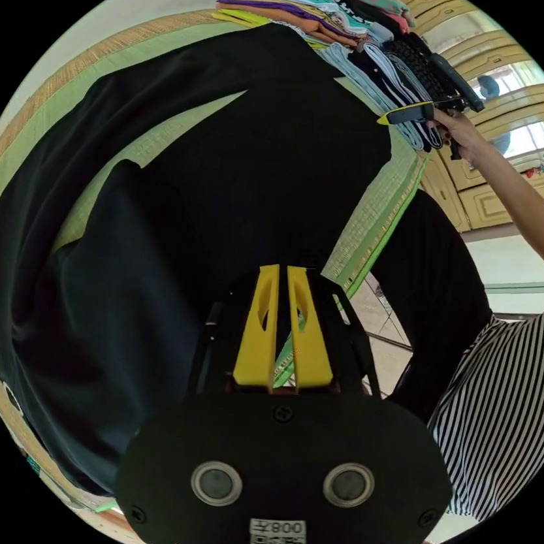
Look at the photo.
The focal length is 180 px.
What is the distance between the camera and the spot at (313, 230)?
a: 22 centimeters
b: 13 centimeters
a
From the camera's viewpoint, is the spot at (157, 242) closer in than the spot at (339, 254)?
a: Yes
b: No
a
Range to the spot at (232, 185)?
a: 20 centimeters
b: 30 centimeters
a
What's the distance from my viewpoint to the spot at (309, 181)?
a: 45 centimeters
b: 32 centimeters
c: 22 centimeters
c
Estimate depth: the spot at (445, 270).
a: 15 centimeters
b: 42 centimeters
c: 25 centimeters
c
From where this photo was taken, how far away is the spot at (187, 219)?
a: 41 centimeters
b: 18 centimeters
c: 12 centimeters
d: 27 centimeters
b
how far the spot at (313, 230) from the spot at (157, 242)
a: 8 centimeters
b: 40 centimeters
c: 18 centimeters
c
